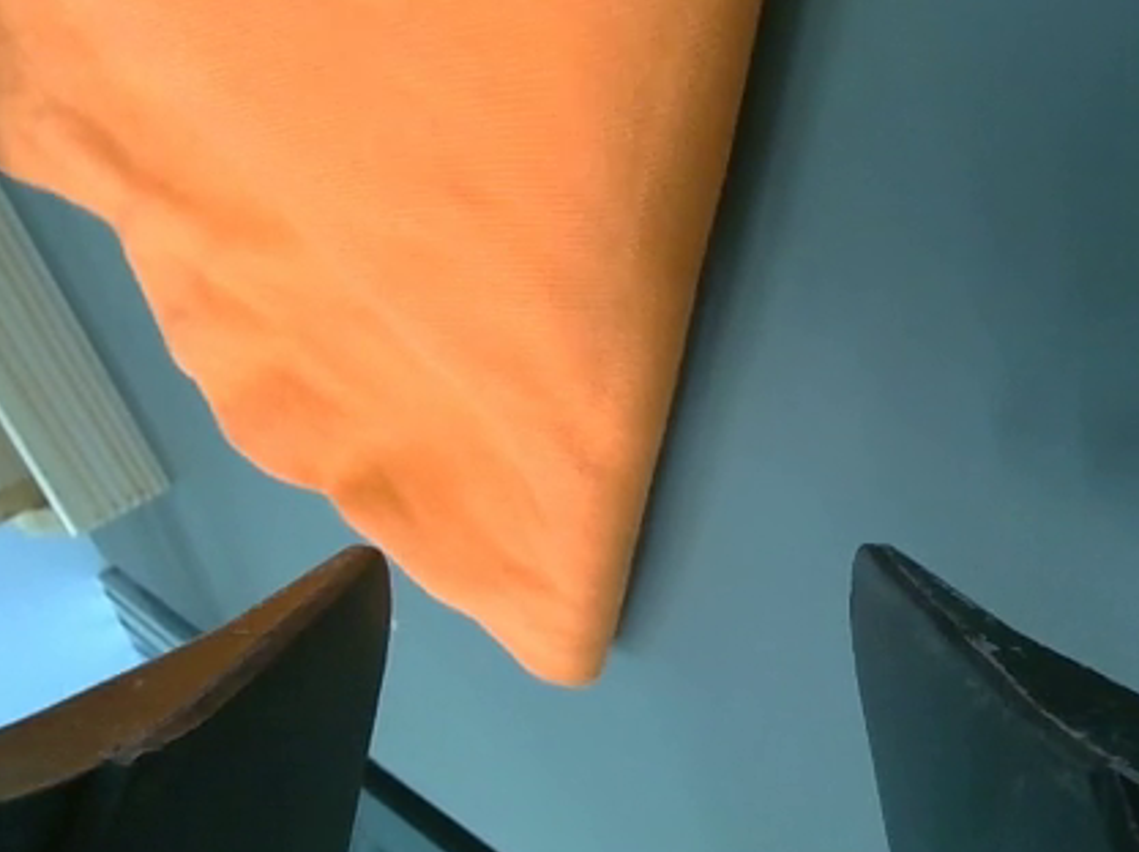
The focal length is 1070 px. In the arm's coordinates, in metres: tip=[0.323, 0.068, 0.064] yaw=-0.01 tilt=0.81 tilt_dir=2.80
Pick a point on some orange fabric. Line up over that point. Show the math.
Orange fabric: at (381, 36)
Spot straight below the gripper: (844, 409)
Gap right in the image ≈ -0.081 m
Gap up in the image ≈ 0.050 m
Image right, in the arm's axes = (cos(yaw), sin(yaw)) = (cos(-0.01), sin(-0.01)) = (1.000, -0.010)
Image up, in the arm's axes = (-sin(yaw), cos(yaw)) = (0.010, 1.000)
Move = gap right × image right + gap up × image up = -0.081 × (1.000, -0.010) + 0.050 × (0.010, 1.000) = (-0.081, 0.051) m
Target = tip + move = (0.323, 0.068) + (-0.081, 0.051) = (0.242, 0.119) m
Distance to move = √((-0.081)² + 0.051²) = 0.096 m
Already lined up (within 0.02 m)? 0.096 ≥ 0.02, so no
